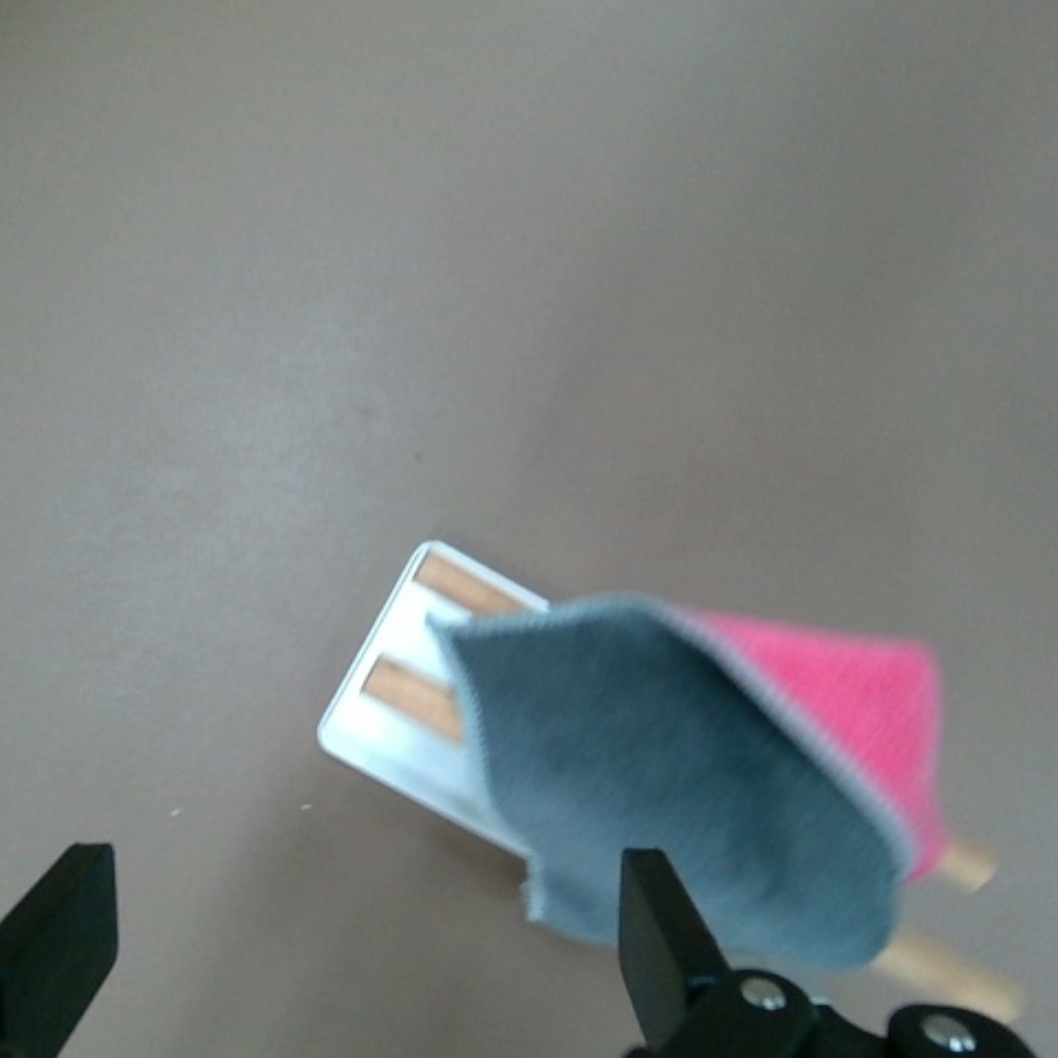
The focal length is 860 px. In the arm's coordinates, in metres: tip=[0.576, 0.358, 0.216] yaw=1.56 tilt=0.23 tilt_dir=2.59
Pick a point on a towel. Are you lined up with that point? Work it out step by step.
Towel: at (684, 774)
Spot straight below the gripper: (347, 733)
Error right in the picture ≈ 0.117 m
Error up in the picture ≈ -0.008 m
Picture right, in the arm's axes = (cos(yaw), sin(yaw)) = (cos(1.56), sin(1.56)) = (0.011, 1.000)
Picture up, in the arm's axes = (-sin(yaw), cos(yaw)) = (-1.000, 0.011)
Move = error right × picture right + error up × picture up = 0.117 × (0.011, 1.000) + (-0.008) × (-1.000, 0.011) = (0.009, 0.117) m
Goal = tip + move = (0.576, 0.358) + (0.009, 0.117) = (0.585, 0.475) m
Distance to move = √(0.009² + 0.117²) = 0.117 m
Lined up (within 0.02 m)? 0.117 ≥ 0.02, so no
